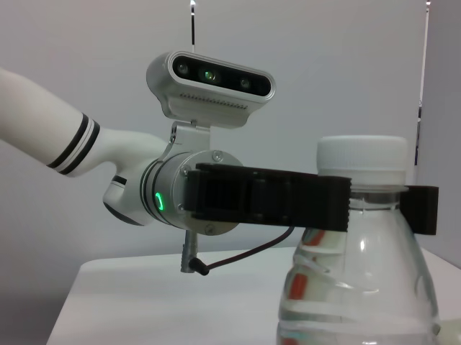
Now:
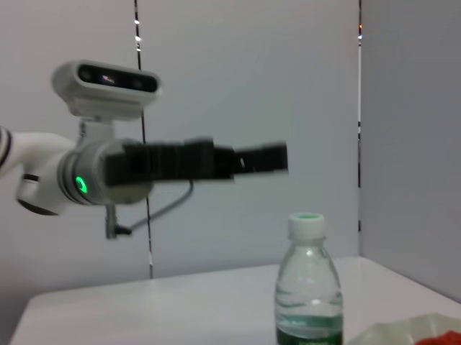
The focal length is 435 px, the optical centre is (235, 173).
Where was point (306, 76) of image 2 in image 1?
[365, 52]
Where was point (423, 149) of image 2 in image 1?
out of view
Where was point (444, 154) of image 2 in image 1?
out of view
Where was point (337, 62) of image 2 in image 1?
[400, 37]
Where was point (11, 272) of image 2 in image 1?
[65, 238]
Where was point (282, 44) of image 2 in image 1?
[342, 17]
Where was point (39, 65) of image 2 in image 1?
[94, 38]
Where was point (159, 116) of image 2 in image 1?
hidden
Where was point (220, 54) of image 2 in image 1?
[274, 28]
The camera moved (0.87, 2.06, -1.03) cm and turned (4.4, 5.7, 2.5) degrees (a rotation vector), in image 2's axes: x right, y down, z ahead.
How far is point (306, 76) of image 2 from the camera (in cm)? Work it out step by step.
In image 1: (365, 52)
Lens distortion: small
Corrected for the turn = (365, 52) rotated by (-4.4, -5.7, -2.5) degrees = (313, 85)
Parallax in y = 85 - 76 = 9 px, too small to triangulate
Depth ≈ 78.7 cm
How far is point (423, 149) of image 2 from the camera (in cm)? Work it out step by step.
In image 1: out of view, so can't triangulate
Depth ≈ 66.7 cm
